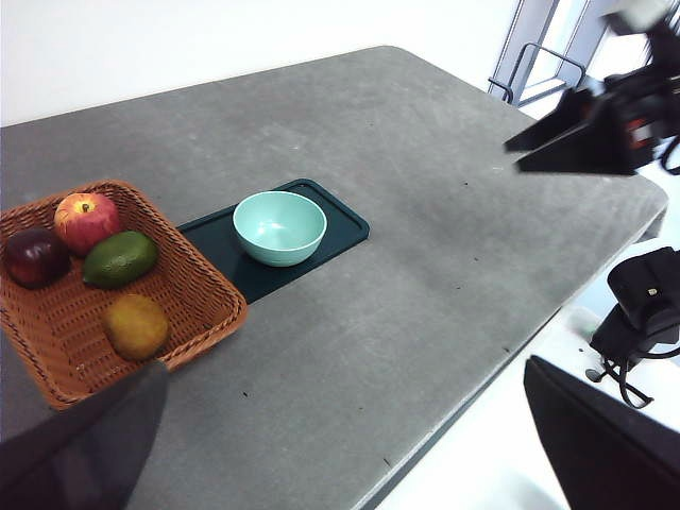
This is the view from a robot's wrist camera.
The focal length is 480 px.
The distance from the camera to the surface at (1, 228) is 21.6 inches.
Comparing the surface at (427, 191) and the surface at (521, 329), the smaller distance from the camera belongs to the surface at (521, 329).
The distance from the camera to the surface at (237, 35) minus the distance to the surface at (317, 425) comes out to 19.3 inches.
Going straight from the surface at (521, 329) to the surface at (176, 206) covers 20.1 inches.
Measured point to point, the surface at (427, 191) and the surface at (293, 125) are 11.5 inches apart.
The distance between the lens and the surface at (176, 206) is 27.8 inches.
The camera is separated from the surface at (293, 125) by 36.3 inches.
distance from the surface at (317, 425) to the surface at (1, 228) is roughly 16.5 inches
